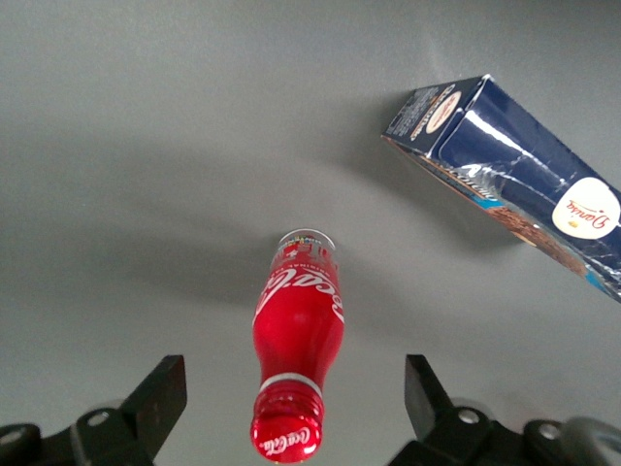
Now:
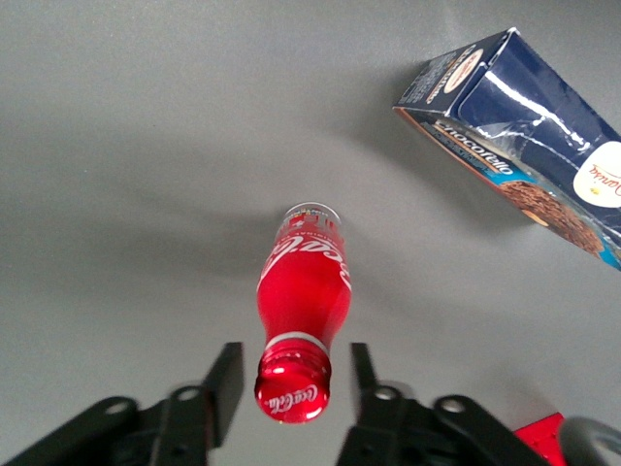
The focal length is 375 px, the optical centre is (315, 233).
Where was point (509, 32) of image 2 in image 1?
[484, 79]
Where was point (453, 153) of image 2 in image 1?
[441, 180]
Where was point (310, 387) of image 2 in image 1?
[303, 430]
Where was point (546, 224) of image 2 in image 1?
[535, 245]
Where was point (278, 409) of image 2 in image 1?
[273, 451]
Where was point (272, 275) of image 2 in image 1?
[266, 311]
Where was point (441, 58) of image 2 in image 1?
[425, 91]
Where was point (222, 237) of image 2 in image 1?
[219, 264]
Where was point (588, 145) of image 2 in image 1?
[564, 182]
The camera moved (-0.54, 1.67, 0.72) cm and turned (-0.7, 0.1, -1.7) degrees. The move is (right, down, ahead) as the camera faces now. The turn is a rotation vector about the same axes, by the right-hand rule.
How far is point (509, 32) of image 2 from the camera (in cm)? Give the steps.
Match in image 1: (484, 79)
Lens distortion: small
With the camera's turn undone = (484, 79) rotated by (0.7, -0.1, 1.7) degrees = (489, 79)
Disparity in y = 79 − 32 = 47 px
Pixels from centre = 79 − 233 = -154 px
Depth = (focal length × move down − pixels from centre × move ahead) / disparity = (375 × 1.67 − (-154) × 0.72) / 47 = (626.25 − (-110.88)) / 47 = 737.13 / 47 = 15.7 cm
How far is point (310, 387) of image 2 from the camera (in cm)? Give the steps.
Match in image 1: (303, 430)
Lens distortion: small
With the camera's turn undone = (303, 430) rotated by (0.7, -0.1, 1.7) degrees = (297, 424)
Disparity in y = 424 − 387 = 37 px
Pixels from centre = 424 − 233 = 191 px
Depth = (focal length × move down − pixels from centre × move ahead) / disparity = (375 × 1.67 − 191 × 0.72) / 37 = (626.25 − 137.52) / 37 = 488.73 / 37 = 13.2 cm
